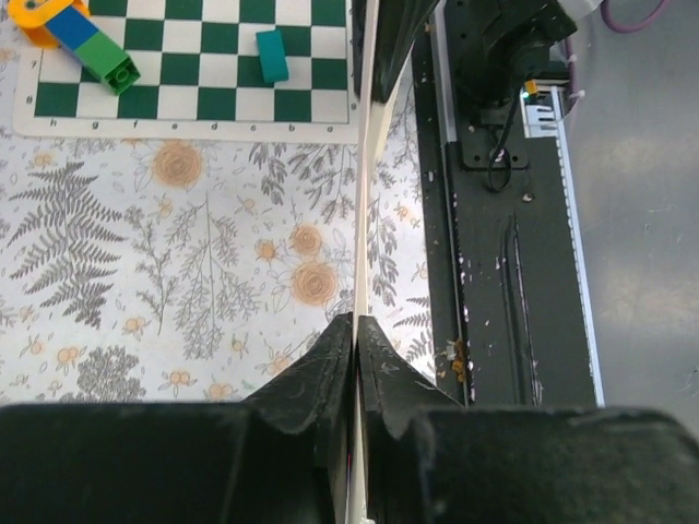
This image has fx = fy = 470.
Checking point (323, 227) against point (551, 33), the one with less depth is point (551, 33).
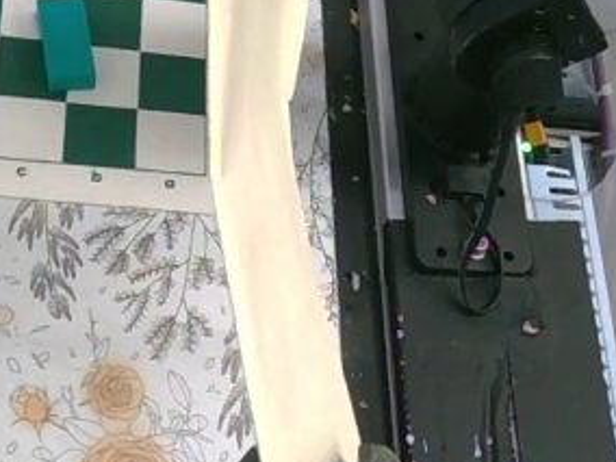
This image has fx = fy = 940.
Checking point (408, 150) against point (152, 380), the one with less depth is point (152, 380).
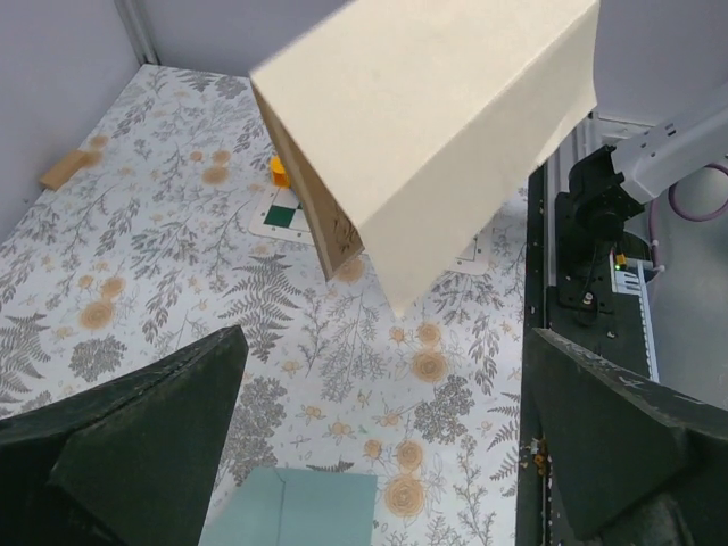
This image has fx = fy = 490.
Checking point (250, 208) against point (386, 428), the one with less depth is point (386, 428).
